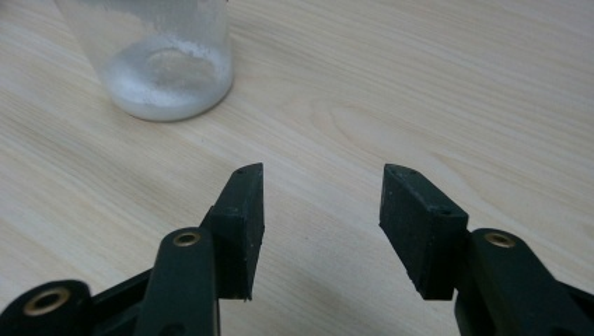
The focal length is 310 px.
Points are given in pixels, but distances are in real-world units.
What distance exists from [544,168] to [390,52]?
13.2 cm

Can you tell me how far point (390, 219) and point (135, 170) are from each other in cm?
13.3

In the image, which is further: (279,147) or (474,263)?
(279,147)

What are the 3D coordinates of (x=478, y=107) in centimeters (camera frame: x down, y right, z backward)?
(-4.3, 12.8, -21.3)

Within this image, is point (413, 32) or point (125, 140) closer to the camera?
point (125, 140)

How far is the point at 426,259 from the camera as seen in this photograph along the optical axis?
73 millimetres

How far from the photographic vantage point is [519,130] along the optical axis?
20.3 centimetres

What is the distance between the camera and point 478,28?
0.272m

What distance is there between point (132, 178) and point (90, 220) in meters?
0.027

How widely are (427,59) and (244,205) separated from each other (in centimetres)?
22.3

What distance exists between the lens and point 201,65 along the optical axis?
166 millimetres

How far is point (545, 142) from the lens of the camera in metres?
0.200

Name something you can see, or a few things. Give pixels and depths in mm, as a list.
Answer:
- jar (168, 70): 158 mm

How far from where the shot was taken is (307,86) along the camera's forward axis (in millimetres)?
208

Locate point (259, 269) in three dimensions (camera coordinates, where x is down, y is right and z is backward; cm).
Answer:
(4.6, -1.7, -13.8)

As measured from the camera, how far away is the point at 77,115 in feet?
0.581

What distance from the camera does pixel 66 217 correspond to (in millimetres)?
143

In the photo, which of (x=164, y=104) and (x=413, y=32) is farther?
(x=413, y=32)
